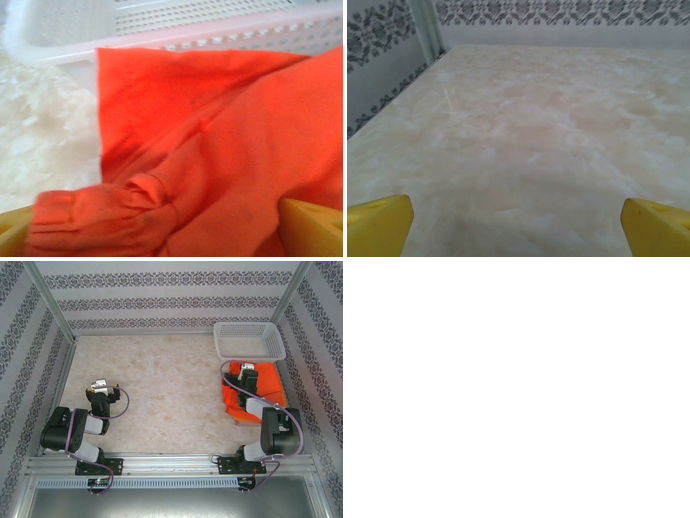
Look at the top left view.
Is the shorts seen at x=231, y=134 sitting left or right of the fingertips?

From what I can see, right.

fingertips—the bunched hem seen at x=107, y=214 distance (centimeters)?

3.3 centimeters, roughly.

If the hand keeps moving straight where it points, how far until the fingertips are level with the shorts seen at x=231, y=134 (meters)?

The shorts seen at x=231, y=134: 0.017 meters.

